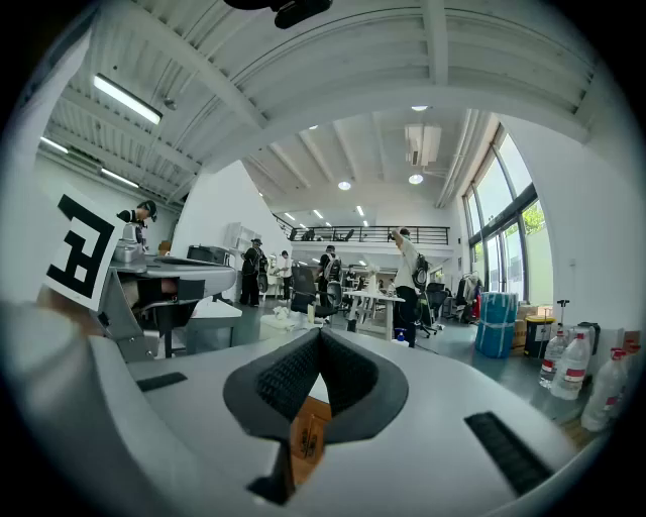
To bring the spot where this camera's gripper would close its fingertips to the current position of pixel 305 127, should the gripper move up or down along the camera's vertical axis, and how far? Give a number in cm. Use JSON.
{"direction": "up", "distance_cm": 140.8}

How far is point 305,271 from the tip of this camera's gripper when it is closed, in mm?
2181

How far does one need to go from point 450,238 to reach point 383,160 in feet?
12.617

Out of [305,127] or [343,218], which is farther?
[343,218]

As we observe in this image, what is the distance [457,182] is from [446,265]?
3.088 m

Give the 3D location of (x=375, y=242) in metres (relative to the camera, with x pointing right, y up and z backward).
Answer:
(2.034, 0.521, -5.719)

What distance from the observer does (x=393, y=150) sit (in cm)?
424.8

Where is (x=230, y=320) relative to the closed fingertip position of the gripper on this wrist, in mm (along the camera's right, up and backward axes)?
(-664, -413, -849)

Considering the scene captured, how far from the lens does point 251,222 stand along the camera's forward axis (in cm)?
389.4

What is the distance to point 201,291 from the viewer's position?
0.120m

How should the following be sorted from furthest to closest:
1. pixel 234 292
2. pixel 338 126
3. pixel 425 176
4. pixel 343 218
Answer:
pixel 343 218
pixel 425 176
pixel 338 126
pixel 234 292

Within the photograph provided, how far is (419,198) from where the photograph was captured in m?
5.338

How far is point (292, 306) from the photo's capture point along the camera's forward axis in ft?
6.124

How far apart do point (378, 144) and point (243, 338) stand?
19.834 ft

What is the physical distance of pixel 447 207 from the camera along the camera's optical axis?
4926 millimetres

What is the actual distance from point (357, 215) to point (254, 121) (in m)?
5.746

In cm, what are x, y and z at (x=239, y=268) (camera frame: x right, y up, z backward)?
(-206.6, -29.2, -347.8)

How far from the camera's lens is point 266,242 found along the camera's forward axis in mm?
4557

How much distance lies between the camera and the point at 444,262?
5212 millimetres

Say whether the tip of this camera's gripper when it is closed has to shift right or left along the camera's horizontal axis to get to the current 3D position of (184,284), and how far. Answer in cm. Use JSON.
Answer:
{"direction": "left", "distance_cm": 11.3}

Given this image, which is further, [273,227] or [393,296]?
[273,227]

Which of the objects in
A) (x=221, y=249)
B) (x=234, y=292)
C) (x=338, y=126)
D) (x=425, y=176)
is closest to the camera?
(x=221, y=249)

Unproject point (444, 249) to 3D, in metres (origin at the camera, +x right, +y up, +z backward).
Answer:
(4.472, 0.234, -4.765)

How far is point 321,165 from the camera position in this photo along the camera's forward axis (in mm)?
5504

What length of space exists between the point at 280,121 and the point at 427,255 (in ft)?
19.397

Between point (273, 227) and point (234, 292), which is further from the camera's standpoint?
point (273, 227)

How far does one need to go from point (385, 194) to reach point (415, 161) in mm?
2215
